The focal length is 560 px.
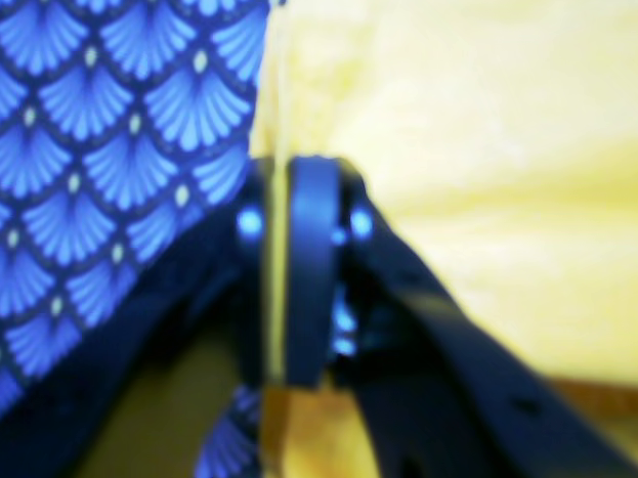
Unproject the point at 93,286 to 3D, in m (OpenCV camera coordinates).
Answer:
(-0.072, 0.015, 0.174)

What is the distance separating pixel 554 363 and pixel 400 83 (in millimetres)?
78

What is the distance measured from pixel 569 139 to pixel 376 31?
5.4 cm

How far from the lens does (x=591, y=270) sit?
0.14 m

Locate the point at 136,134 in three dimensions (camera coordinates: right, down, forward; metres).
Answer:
(-0.057, -0.032, 0.169)

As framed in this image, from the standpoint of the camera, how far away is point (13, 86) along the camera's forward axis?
0.18 m

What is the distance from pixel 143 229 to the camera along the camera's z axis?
0.17 metres

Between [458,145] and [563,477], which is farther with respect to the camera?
[458,145]

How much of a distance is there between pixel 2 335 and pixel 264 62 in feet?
0.41

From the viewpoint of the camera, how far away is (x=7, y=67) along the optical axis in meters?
0.18

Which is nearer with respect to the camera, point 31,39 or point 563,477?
point 563,477

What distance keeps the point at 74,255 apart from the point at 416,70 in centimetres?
11.9

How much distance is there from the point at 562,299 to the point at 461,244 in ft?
0.09

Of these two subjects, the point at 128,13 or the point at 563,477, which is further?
the point at 128,13

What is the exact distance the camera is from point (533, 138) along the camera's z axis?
137mm

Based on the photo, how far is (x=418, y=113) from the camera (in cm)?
14.1

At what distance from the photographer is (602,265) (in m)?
0.13

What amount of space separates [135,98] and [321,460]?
12.0cm

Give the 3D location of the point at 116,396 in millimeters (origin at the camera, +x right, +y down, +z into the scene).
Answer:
(-23, 18, 62)

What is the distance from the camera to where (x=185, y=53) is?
0.540 feet

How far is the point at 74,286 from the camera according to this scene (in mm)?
175
